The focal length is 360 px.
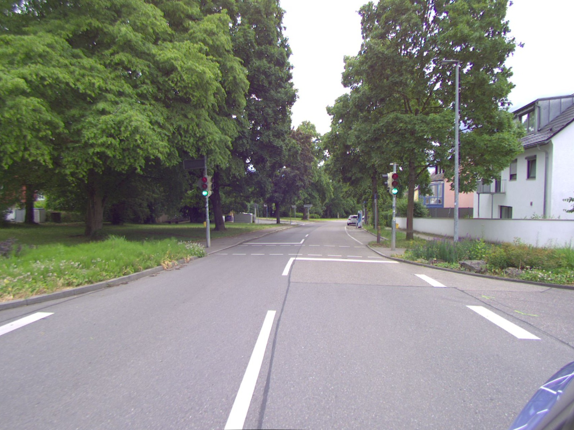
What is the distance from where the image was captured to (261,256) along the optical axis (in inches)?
467

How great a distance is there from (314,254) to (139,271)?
20.7ft

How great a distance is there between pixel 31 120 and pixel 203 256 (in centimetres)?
630

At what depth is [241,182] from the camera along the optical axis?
88.1 ft

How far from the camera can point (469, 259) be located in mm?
9473

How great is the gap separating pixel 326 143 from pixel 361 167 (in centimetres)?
453

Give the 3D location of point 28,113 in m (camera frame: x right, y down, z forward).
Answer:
(-6.67, -2.52, 8.75)

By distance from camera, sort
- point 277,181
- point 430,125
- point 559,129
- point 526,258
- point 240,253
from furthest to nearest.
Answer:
point 277,181 → point 559,129 → point 430,125 → point 240,253 → point 526,258

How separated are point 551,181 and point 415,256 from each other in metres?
14.0

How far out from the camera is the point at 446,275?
27.8 feet

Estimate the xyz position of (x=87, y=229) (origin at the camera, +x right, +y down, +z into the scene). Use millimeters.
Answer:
(-11271, 811, 19457)

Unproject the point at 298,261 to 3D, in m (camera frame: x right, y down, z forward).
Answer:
(0.32, 1.30, 10.35)

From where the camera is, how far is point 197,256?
458 inches

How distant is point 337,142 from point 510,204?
45.4 feet

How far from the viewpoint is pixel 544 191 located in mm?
20952

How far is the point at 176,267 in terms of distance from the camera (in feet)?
30.0

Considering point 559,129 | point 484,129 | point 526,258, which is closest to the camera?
point 526,258

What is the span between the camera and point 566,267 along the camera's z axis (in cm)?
799

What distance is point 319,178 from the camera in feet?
238

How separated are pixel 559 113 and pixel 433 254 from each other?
17.8m

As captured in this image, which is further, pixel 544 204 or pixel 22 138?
pixel 544 204

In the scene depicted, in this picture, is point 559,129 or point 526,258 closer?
point 526,258

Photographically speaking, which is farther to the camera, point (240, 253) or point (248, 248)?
point (248, 248)
